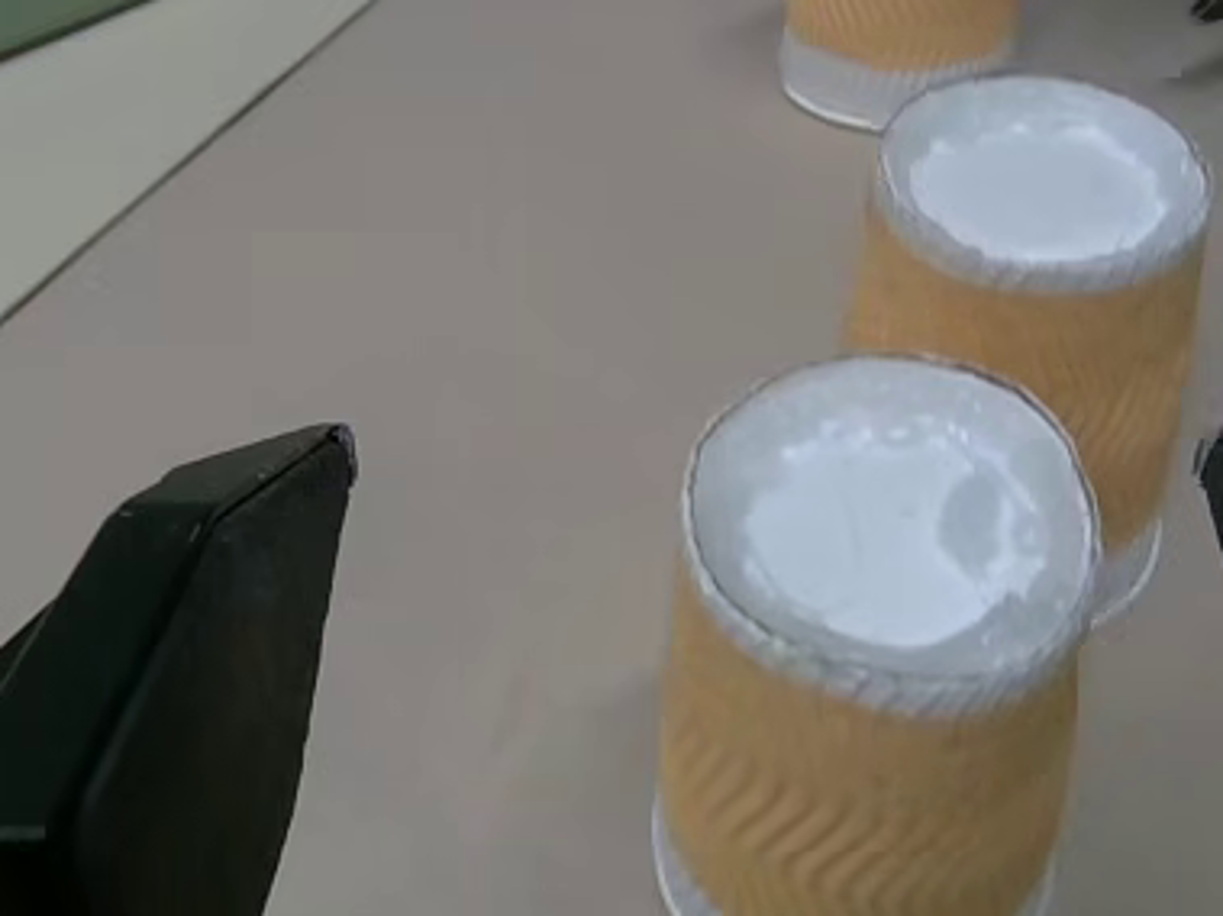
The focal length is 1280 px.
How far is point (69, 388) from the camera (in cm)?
30.7
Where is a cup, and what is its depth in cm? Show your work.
Position in the image: (882, 514)
Opposite edges: (666, 680), (1074, 723)
Apparent size = √((1074 - 666)² + (723 - 680)²) = 410 px
Real size ≈ 5.3 cm
Distance = focal length · real size / apparent size = 1280 · 5.3 / 410 = 16.5 cm
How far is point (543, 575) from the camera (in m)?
0.258
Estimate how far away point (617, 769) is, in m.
0.228
